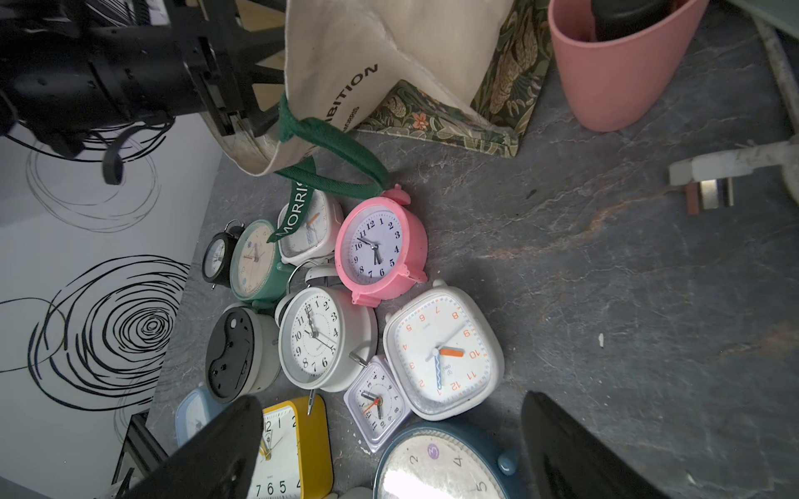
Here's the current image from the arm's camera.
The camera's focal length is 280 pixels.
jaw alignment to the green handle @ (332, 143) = left: 4.9 cm / up: 5.8 cm
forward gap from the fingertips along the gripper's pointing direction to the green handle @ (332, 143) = 17.2 cm
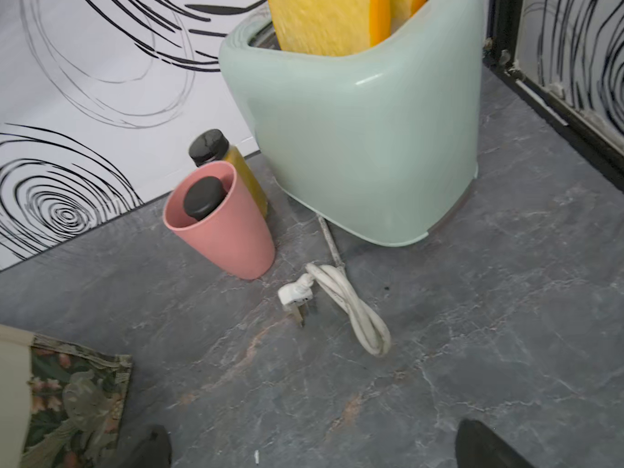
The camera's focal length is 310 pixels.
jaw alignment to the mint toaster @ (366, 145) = right: 3.5 cm / up: 6.1 cm
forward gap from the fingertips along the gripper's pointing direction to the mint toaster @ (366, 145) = 15.6 cm
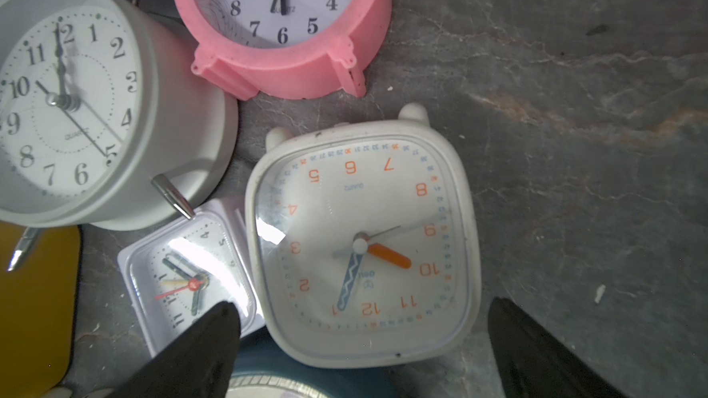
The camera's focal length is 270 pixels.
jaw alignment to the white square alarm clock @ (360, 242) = left: 0.2 cm / up: 1.0 cm
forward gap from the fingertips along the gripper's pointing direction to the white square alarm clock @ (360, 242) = 2.3 cm
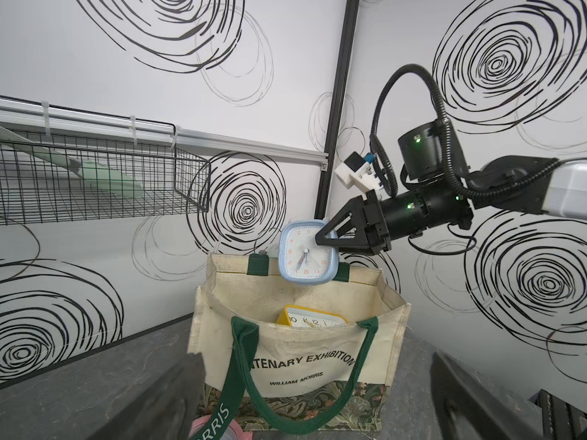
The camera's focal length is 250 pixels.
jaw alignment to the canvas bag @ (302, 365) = left: 1.9 cm / down: 23.6 cm
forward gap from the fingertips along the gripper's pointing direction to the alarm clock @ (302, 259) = 23.6 cm
